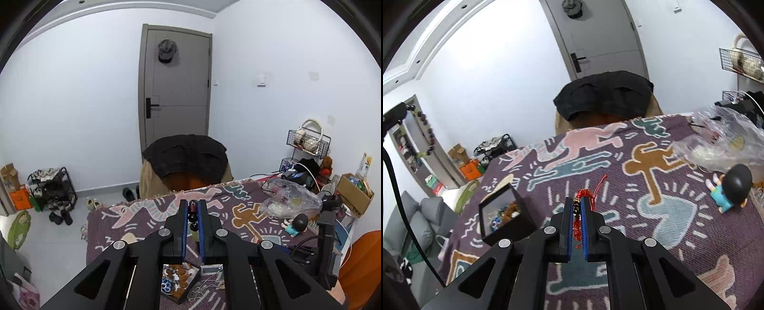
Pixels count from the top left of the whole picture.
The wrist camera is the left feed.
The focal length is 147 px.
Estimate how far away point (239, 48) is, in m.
1.06
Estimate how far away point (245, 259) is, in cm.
5.4
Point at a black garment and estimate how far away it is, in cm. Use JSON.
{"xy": [188, 155], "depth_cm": 81.2}
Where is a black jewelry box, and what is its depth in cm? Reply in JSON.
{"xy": [188, 290], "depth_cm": 24.6}
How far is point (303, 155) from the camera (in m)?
0.78
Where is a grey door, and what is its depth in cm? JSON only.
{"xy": [176, 95], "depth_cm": 158.5}
